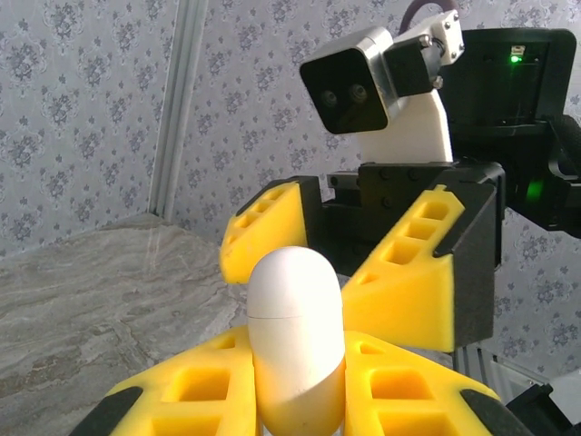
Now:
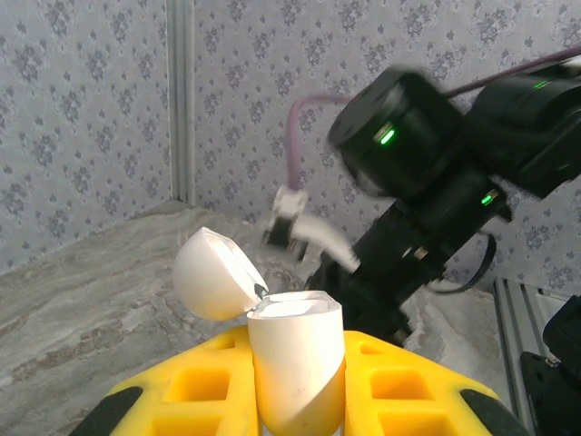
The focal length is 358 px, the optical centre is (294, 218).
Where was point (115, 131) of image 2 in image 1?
[102, 138]
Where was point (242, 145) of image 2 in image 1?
[230, 170]
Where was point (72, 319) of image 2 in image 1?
[26, 341]
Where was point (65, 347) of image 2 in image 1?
[15, 375]
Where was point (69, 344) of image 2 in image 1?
[19, 372]
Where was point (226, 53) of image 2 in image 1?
[229, 78]
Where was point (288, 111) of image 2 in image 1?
[281, 146]
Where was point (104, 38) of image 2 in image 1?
[108, 46]
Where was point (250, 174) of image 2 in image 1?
[232, 200]
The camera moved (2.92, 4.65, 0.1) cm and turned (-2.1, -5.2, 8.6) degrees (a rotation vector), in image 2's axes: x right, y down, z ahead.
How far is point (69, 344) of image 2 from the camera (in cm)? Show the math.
In image 1: (19, 372)
Lens distortion: small
Corrected for the turn = (19, 372) rotated by (2.1, 5.2, -8.6) degrees = (94, 382)
Parallax in y = 382 - 344 = 38 px
Pixels from centre = 382 - 218 = 164 px
Depth = (focal length × move down - pixels from centre × move ahead) / parallax = (358 × 4.65 - 164 × 0.1) / 38 = (1664.7 - 16.4) / 38 = 1648.3 / 38 = 43.4 cm
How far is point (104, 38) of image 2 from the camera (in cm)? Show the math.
In image 1: (108, 46)
Lens distortion: small
Corrected for the turn = (108, 46) rotated by (2.1, 5.2, -8.6) degrees = (121, 65)
Parallax in y = 65 - 38 = 27 px
Pixels from centre = 65 - 218 = -153 px
Depth = (focal length × move down - pixels from centre × move ahead) / parallax = (358 × 4.65 - (-153) × 0.1) / 27 = (1664.7 - (-15.3)) / 27 = 1680 / 27 = 62.2 cm
